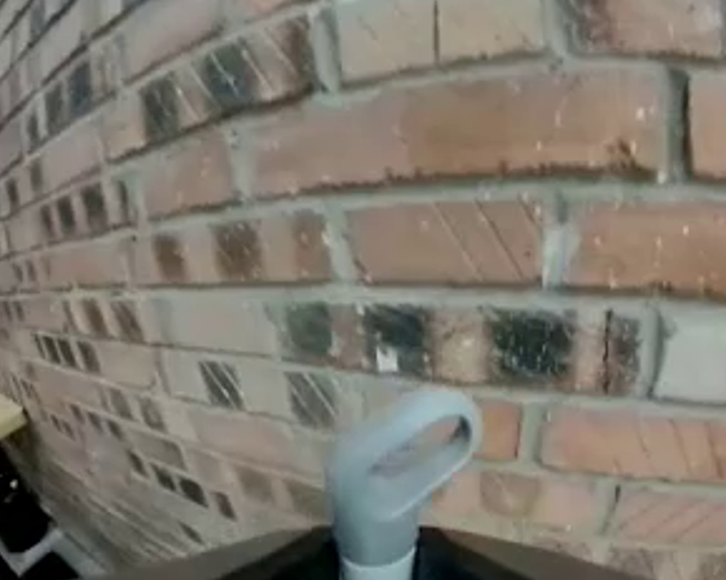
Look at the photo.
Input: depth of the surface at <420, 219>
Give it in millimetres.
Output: 212
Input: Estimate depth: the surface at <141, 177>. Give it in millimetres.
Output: 302
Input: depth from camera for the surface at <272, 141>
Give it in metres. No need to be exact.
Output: 0.24
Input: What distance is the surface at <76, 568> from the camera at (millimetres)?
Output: 968
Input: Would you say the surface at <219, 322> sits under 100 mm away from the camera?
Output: no
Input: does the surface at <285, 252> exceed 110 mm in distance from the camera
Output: yes
